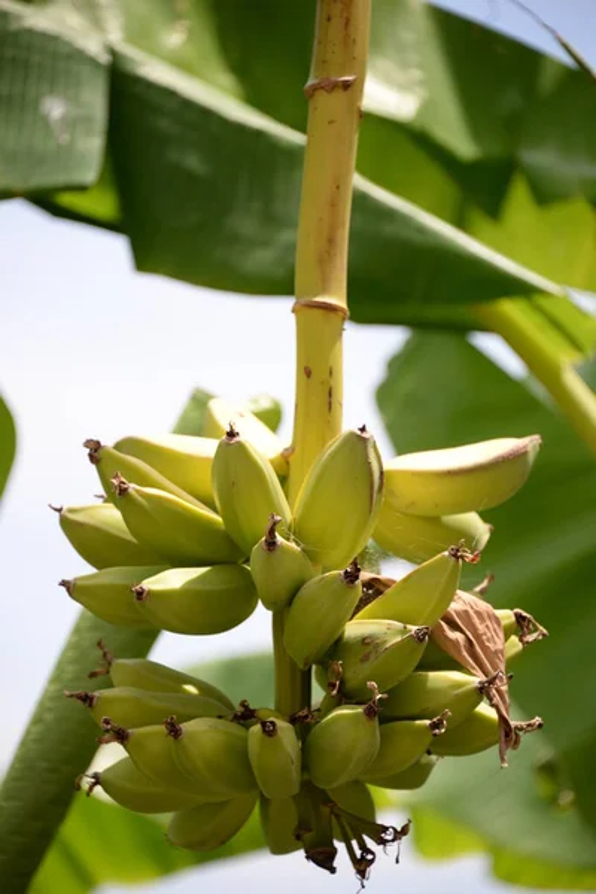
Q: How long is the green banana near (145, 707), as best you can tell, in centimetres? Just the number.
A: 12.0
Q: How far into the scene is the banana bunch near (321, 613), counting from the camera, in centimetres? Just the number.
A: 120.0
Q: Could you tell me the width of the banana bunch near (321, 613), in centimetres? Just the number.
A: 33.1
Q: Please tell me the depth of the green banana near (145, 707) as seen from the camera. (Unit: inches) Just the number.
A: 48.8
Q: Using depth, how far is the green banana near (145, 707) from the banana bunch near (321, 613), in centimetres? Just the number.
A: 15.1
